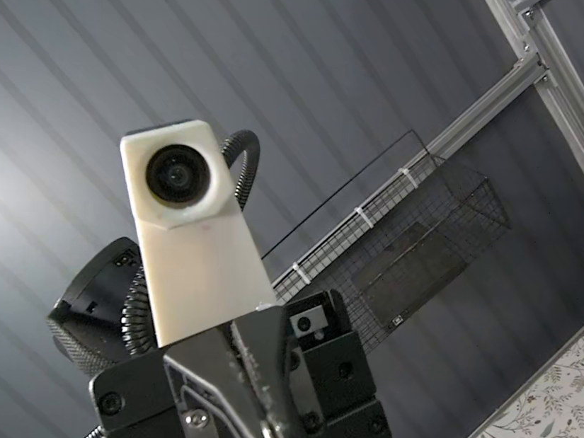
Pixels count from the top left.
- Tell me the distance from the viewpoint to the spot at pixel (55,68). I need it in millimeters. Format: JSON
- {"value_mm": 691}
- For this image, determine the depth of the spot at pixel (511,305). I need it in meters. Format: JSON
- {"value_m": 0.764}
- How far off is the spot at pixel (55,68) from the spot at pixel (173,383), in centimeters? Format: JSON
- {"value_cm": 62.7}
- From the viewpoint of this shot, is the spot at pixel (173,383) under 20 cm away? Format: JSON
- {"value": true}
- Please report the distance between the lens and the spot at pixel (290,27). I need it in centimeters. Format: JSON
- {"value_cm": 70.0}
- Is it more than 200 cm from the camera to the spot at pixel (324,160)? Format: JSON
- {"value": false}
